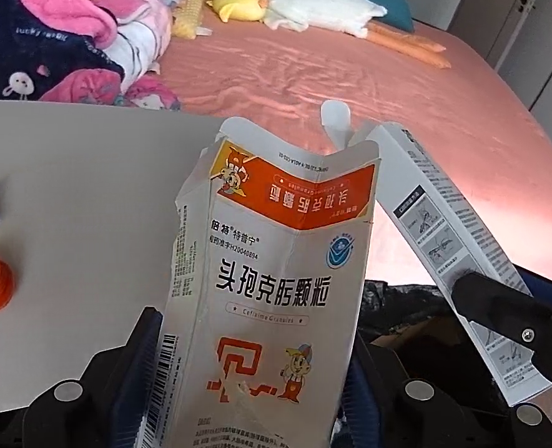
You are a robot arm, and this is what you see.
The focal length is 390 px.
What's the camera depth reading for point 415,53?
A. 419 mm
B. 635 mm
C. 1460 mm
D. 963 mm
C

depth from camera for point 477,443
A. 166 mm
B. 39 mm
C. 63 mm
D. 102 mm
C

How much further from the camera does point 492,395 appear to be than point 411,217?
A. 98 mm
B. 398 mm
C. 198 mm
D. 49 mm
C

